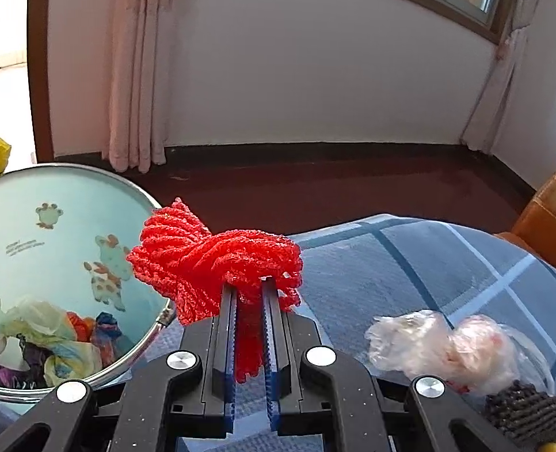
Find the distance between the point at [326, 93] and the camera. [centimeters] 146.2cm
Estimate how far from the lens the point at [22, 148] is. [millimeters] 1235mm
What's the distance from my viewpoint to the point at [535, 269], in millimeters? 332mm
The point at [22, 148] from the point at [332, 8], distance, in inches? 56.8in
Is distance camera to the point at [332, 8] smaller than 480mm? No
